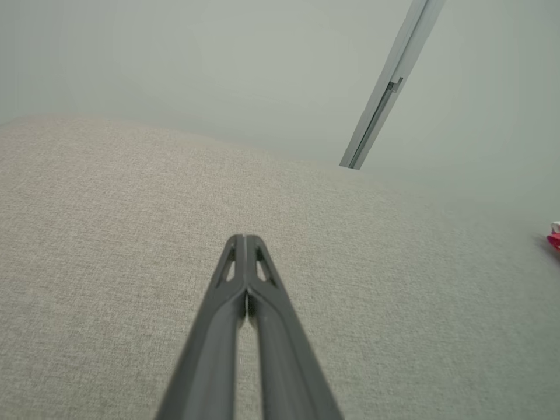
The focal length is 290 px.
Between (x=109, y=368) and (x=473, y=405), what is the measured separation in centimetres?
23.5

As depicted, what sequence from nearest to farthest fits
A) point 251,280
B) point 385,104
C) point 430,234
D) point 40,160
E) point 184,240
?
point 251,280 < point 184,240 < point 40,160 < point 430,234 < point 385,104

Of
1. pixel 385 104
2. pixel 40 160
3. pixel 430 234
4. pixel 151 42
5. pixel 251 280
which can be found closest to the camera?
pixel 251 280

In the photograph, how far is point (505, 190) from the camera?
89.6cm

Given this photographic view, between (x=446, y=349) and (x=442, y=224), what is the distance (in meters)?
0.205

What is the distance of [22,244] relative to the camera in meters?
0.187

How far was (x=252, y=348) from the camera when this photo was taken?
0.595ft

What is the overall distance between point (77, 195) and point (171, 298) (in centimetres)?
14.2

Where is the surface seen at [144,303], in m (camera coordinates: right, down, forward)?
(-0.089, 0.061, 0.182)

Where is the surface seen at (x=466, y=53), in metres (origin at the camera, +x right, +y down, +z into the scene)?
(0.424, -0.355, 0.668)

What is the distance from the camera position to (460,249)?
353 millimetres

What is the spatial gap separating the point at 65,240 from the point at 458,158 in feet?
3.002

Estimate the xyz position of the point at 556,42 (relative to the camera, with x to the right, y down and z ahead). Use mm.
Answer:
(630, -381, 663)

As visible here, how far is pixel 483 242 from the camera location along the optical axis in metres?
0.392

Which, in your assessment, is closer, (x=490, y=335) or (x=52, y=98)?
(x=490, y=335)

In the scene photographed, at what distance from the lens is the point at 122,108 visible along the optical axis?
642mm

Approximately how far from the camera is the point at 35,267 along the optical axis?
0.578 ft

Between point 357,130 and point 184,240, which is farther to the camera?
point 357,130

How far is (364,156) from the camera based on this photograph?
0.800m

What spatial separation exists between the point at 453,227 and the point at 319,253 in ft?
0.750

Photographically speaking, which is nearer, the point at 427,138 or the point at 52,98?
the point at 52,98

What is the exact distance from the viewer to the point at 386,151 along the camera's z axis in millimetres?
800
